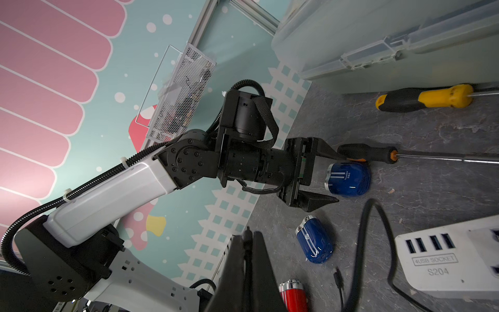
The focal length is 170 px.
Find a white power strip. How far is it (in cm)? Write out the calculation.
Location: (449, 256)
Edge pixels: (447, 225), (447, 297)
Size in pixels = 297 - 225 = 72 px
Physical size ≈ 6.8 cm
Distance from the camera = focal length × physical size / size in pixels = 170 × 6.8 / 72 = 16.1 cm
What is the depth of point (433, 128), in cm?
23.9
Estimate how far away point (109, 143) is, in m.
0.583
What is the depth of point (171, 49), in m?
0.580
